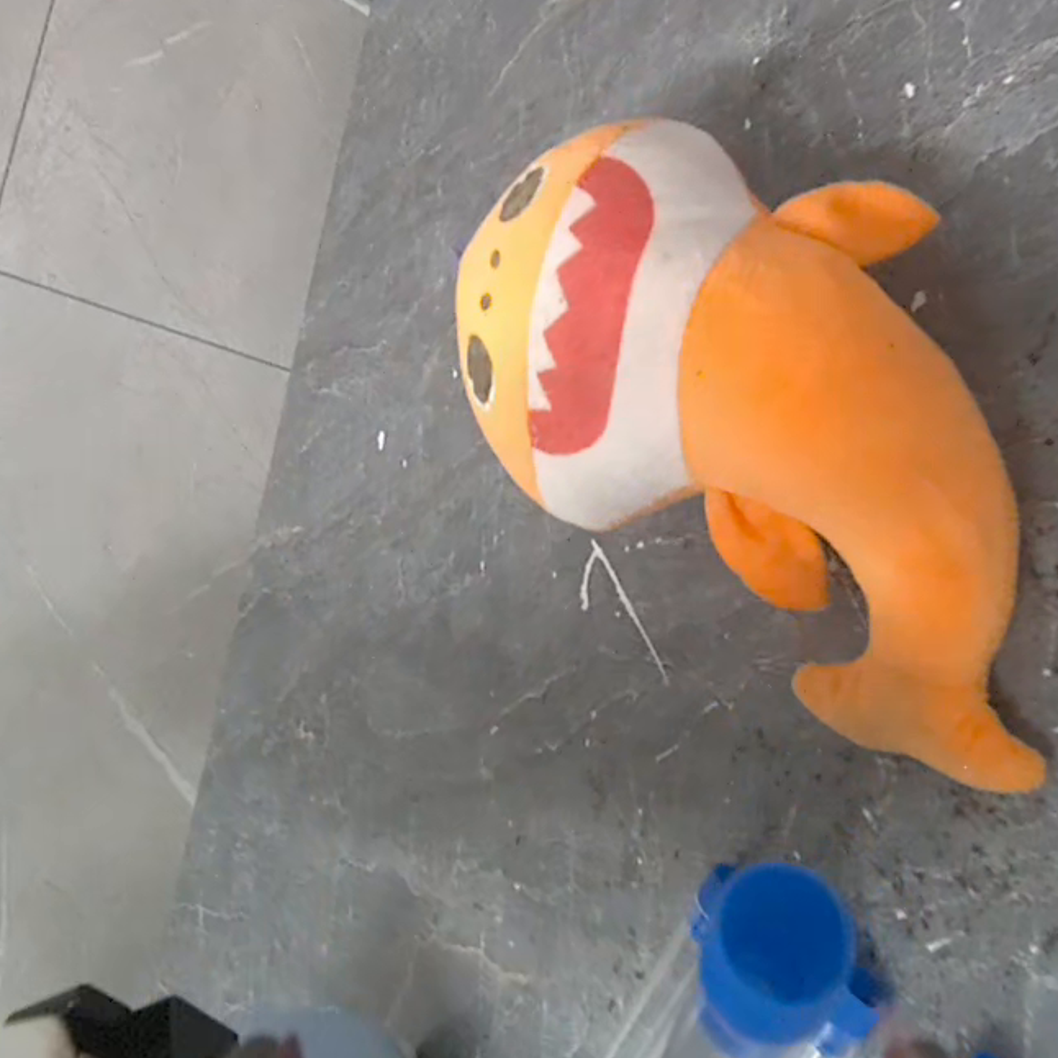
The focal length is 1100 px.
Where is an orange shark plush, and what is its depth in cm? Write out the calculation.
Pixel: (683, 344)
Edges: (511, 184), (1016, 572)
Size in pixels = √((1016 − 511)² + (572 − 184)²) = 637 px
Real size ≈ 18.2 cm
Distance = focal length × real size ÷ size in pixels = 1100 × 18.2 ÷ 637 = 31.4 cm
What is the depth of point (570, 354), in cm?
31.8
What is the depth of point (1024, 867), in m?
0.266
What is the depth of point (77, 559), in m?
0.687
